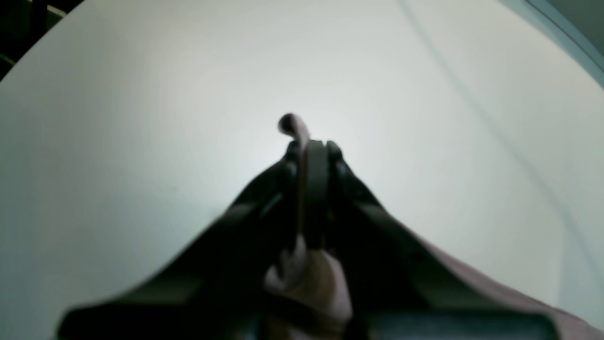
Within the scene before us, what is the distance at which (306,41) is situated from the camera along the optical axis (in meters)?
0.253

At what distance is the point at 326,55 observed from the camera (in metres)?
0.252

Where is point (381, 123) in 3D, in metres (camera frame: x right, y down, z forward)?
(0.069, -0.045, 0.237)

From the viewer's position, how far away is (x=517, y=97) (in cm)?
30.5

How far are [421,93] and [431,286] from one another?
0.252 m

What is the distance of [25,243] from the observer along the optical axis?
133mm

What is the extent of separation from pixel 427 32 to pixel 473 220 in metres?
0.217

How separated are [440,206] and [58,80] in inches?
11.94

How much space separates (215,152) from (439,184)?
0.617 feet

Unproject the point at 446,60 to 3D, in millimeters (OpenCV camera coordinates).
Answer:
(159, -128, 291)

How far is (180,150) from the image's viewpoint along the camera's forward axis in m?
0.178

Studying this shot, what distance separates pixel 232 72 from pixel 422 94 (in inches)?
7.44

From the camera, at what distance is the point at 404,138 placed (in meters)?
0.237

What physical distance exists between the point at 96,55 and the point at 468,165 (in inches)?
12.92

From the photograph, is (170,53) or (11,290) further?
(170,53)

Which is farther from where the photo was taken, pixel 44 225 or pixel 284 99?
pixel 284 99

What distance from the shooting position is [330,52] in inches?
10.03

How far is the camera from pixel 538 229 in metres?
0.232

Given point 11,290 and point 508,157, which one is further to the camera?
point 508,157

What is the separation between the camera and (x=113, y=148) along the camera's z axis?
0.167 meters

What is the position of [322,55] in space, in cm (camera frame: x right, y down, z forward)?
(1.5, -11.5, 25.1)
